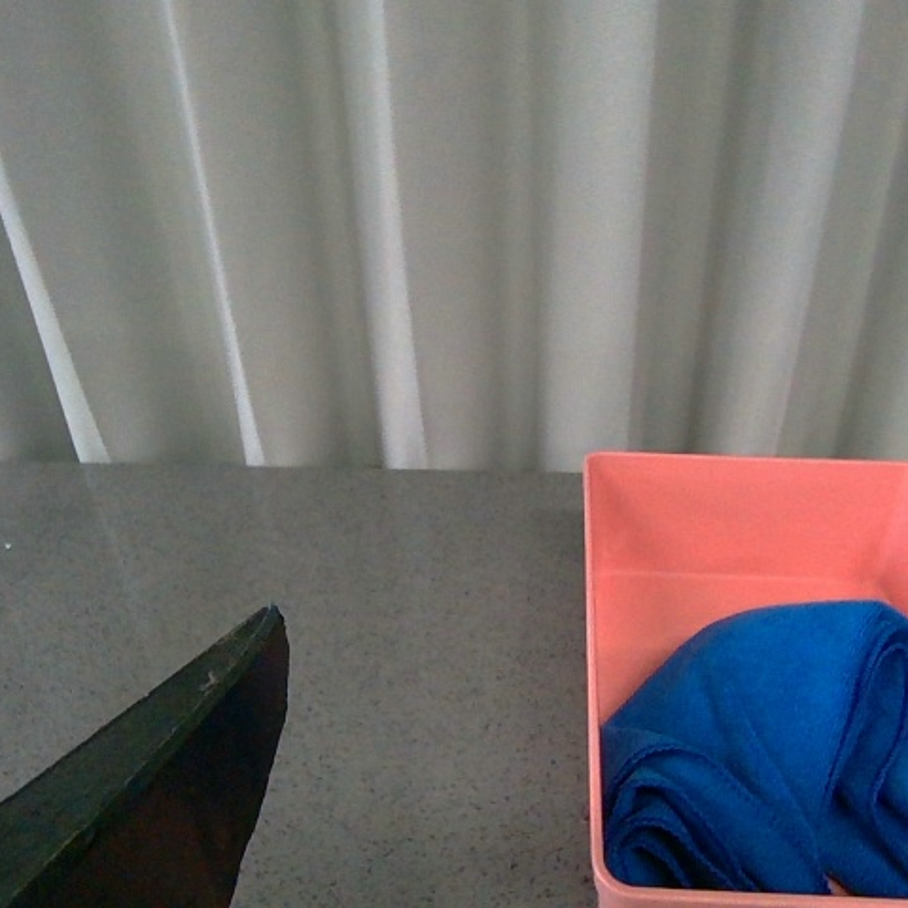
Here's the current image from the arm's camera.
**Exercise: find the lateral displacement from the fingertips to the bright blue towel near (x=772, y=765). Tell me briefly.**
Roughly 10.4 cm to the right.

**How far from the camera would you say the bright blue towel near (x=772, y=765) is? Tell me briefly.**
Estimated at 34.2 cm.

**Gripper frame: the bright blue towel near (x=772, y=765)'s up/down offset from the tool axis? Tell me briefly.**
Roughly 22.1 cm down.

